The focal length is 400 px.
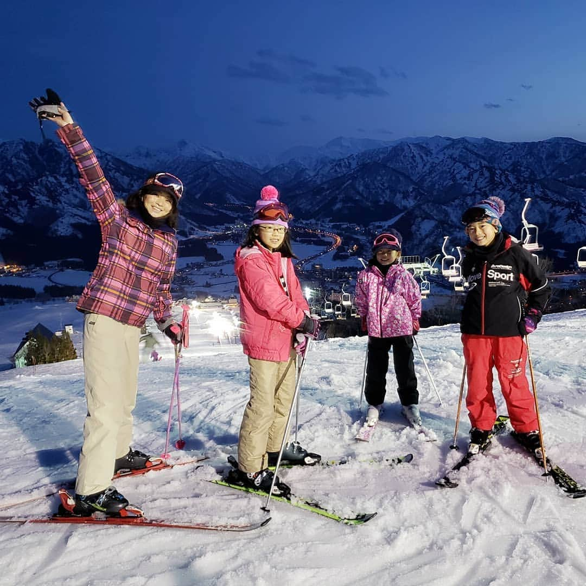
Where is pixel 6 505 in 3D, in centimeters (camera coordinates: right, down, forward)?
(-201, 149, 281)

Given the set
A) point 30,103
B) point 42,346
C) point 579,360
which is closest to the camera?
point 30,103

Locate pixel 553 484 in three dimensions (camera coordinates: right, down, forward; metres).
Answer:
(1.83, 1.35, 2.82)

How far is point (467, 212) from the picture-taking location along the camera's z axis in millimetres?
3248

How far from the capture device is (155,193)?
2.69 meters

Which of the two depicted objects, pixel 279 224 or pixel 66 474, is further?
pixel 66 474

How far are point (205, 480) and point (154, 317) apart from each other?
137 centimetres

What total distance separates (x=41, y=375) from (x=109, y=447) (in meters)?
7.65

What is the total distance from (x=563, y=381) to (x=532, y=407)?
2.54m

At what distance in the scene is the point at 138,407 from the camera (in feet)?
18.1

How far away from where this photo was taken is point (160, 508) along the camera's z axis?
2721mm

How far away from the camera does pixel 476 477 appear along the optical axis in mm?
2969

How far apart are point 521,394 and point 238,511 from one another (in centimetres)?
237

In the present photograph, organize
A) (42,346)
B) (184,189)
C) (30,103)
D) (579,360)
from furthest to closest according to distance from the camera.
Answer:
(42,346)
(579,360)
(184,189)
(30,103)

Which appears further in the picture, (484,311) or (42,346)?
(42,346)

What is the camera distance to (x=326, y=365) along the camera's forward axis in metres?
7.25

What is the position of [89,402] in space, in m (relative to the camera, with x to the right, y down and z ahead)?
(-1.31, 0.70, 2.58)

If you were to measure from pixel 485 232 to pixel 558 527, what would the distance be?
2.05m

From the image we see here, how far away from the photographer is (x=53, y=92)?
2.40m

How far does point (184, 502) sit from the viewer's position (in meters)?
2.78

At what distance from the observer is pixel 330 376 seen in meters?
6.25

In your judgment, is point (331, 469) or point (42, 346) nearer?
point (331, 469)

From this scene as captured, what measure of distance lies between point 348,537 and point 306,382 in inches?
147
